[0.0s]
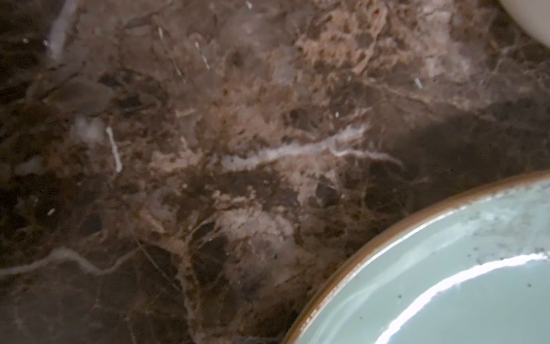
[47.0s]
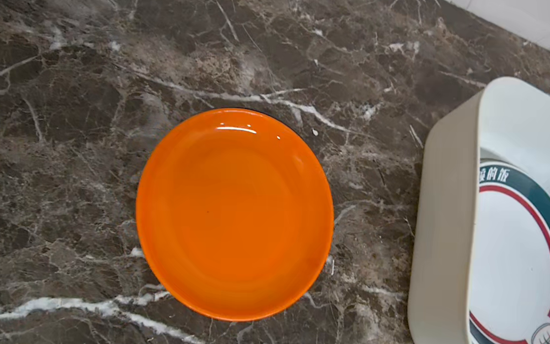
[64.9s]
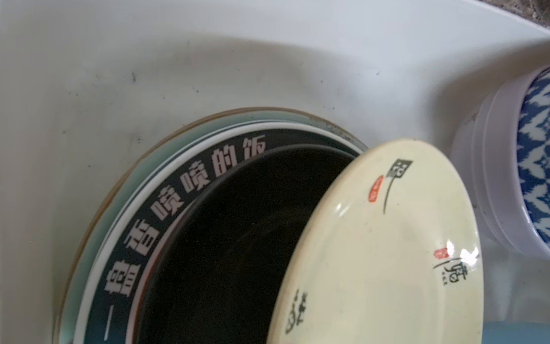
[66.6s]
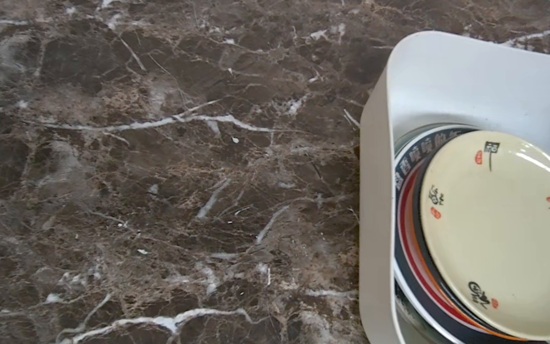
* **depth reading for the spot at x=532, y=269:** 26.9 centimeters
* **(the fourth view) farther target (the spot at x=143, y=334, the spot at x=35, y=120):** The spot at x=35, y=120
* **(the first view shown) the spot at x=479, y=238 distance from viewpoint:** 10.5 centimeters
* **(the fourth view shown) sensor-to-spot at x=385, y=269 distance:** 21.1 centimeters
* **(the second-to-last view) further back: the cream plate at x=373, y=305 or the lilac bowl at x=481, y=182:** The lilac bowl
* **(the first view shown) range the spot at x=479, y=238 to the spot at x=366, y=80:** 5.8 centimeters
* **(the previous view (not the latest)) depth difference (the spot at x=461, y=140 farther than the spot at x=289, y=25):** 6.1 centimeters
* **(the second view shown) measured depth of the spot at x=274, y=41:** 33.4 centimeters
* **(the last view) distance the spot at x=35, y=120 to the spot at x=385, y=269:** 30.6 centimeters
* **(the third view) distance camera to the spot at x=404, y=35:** 18.3 centimeters
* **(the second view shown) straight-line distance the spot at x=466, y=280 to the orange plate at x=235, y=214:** 17.5 centimeters
